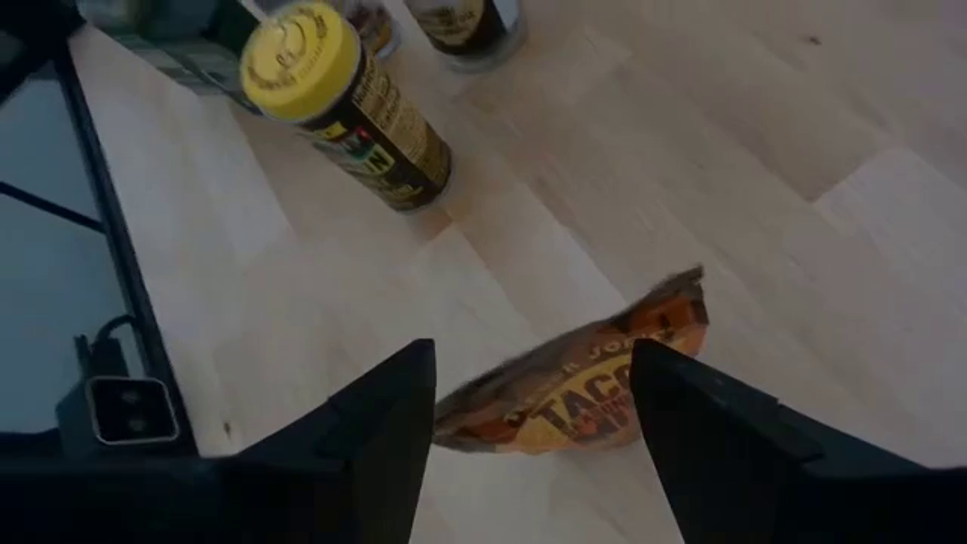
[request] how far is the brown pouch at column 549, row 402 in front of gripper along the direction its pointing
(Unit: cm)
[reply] 2.2 centimetres.
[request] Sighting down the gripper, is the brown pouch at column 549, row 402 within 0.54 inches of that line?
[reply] Nope.
